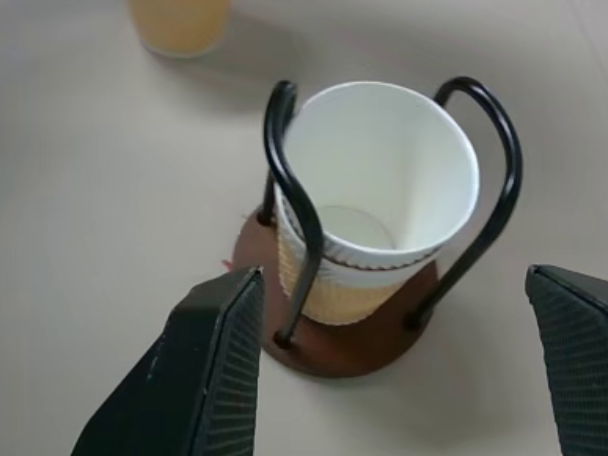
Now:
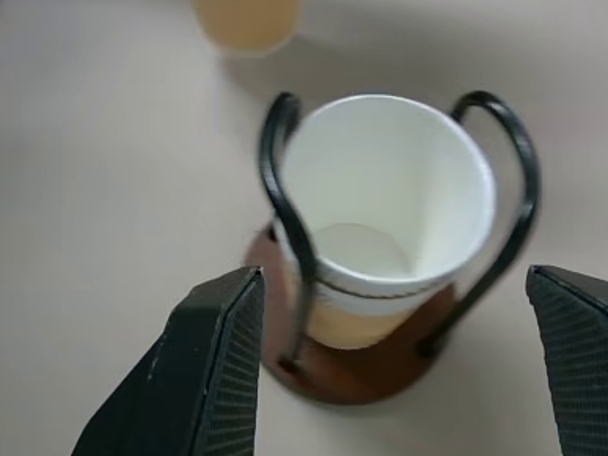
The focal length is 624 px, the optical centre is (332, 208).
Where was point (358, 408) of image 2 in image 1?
[351, 380]
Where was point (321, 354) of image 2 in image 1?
[315, 330]
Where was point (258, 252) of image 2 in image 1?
[248, 240]
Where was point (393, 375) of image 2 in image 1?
[383, 347]
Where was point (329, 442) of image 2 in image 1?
[325, 415]
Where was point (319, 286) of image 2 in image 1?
[322, 261]
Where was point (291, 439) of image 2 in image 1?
[289, 413]
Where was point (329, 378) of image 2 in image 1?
[322, 353]
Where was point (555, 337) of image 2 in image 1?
on the gripper
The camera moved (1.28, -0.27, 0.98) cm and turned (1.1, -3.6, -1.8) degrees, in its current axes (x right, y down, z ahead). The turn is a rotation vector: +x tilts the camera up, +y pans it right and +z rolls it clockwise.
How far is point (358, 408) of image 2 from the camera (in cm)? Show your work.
In image 1: (351, 380)
Lens distortion: small
Without the rotation = (351, 380) rotated by (-1.1, 3.6, 1.8) degrees = (385, 395)
Parallax in x = 385 - 358 = 27 px
Pixels from centre = 385 - 332 = 53 px
Depth = (focal length * move right - pixels from centre * move ahead) / parallax = (624 * 1.28 - 53 * 0.98) / 27 = (798.72 - 51.94) / 27 = 746.78 / 27 = 27.7 cm
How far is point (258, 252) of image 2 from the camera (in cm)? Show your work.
In image 1: (248, 240)
Lens distortion: small
Without the rotation = (248, 240) rotated by (-1.1, 3.6, 1.8) degrees = (286, 250)
Parallax in x = 286 - 258 = 28 px
Pixels from centre = 286 - 332 = -46 px
Depth = (focal length * move right - pixels from centre * move ahead) / parallax = (624 * 1.28 - (-46) * 0.98) / 28 = (798.72 - (-45.08)) / 28 = 843.8 / 28 = 30.1 cm
